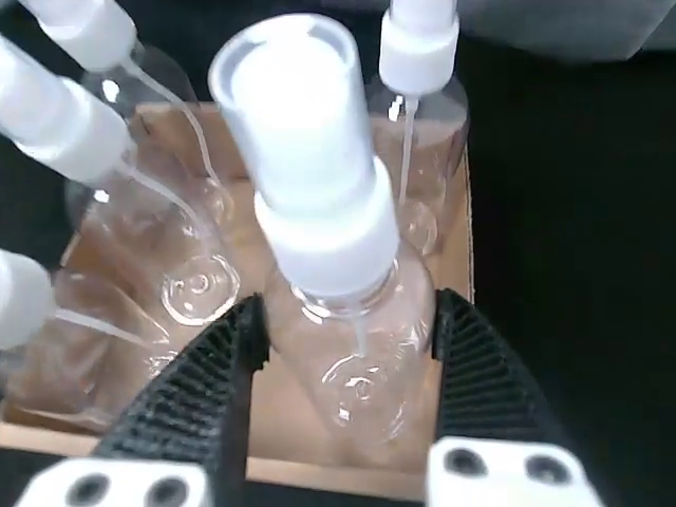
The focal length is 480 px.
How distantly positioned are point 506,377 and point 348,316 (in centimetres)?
3.6

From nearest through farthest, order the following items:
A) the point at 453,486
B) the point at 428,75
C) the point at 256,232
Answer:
1. the point at 453,486
2. the point at 428,75
3. the point at 256,232

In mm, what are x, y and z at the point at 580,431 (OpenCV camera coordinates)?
(97, 72, 189)

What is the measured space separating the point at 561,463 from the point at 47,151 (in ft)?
0.442

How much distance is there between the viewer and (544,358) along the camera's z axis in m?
0.203

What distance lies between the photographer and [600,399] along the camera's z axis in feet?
0.635

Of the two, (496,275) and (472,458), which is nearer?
(472,458)

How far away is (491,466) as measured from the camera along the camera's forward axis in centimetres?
7.6

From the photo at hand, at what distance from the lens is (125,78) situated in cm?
17.4

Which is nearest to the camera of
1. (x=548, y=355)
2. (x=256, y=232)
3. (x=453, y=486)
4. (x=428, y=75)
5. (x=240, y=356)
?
(x=453, y=486)

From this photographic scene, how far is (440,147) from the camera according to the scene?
179 millimetres

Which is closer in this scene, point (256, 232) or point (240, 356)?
point (240, 356)

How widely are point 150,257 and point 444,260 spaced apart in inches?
4.90

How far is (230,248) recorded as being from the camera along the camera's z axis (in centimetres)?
24.2

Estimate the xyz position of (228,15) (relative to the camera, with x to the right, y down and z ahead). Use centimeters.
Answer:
(-7.1, -16.0, 33.2)

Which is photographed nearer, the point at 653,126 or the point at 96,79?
the point at 96,79

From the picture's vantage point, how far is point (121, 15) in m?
0.159

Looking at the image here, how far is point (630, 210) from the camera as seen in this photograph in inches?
9.15

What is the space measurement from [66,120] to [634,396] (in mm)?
221

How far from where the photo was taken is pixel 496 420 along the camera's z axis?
0.089 metres

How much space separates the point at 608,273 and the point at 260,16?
0.873ft

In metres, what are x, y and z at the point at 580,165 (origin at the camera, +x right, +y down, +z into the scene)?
(0.127, -0.042, 0.247)

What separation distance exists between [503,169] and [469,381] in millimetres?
177
